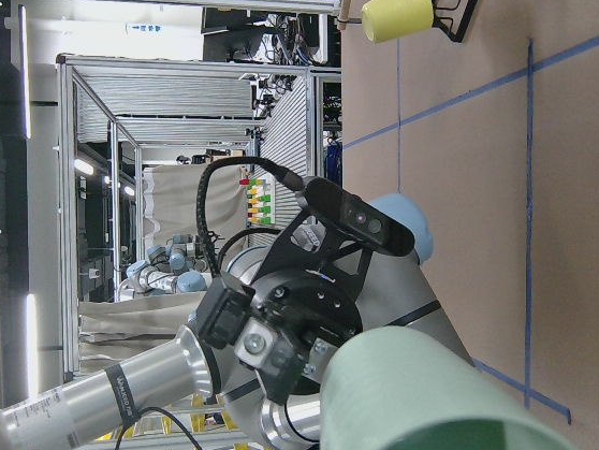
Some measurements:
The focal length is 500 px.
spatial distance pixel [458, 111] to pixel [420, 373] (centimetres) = 69.7
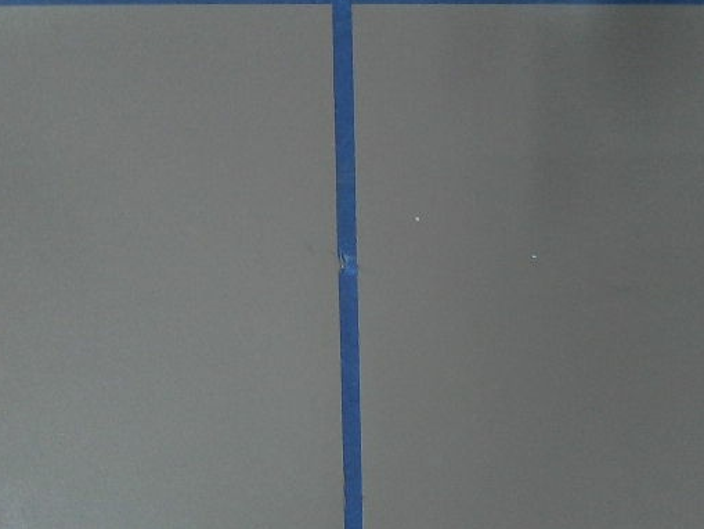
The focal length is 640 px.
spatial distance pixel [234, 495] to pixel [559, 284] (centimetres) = 20.8
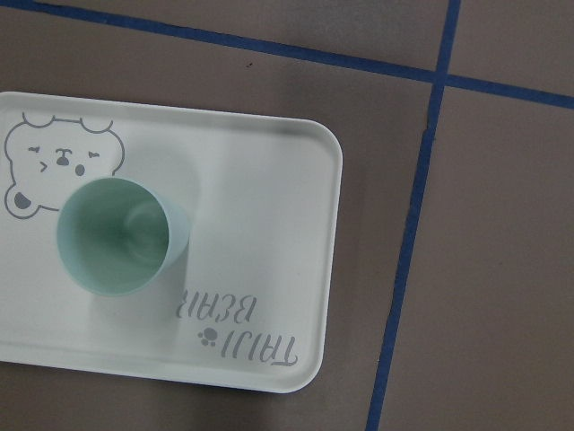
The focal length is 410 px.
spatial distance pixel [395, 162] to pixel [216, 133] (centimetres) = 15.3
